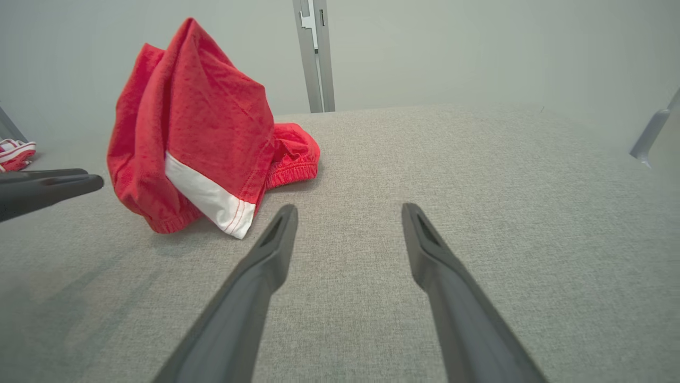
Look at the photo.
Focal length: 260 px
The actual distance between the red garment located at (202, 150) and the grey cloth located at (553, 213) is close to 31.9cm.
The real width of the red garment located at (202, 150) is roughly 14.7cm.
Looking through the camera, the red garment located at (202, 150) is about 21.0cm away.
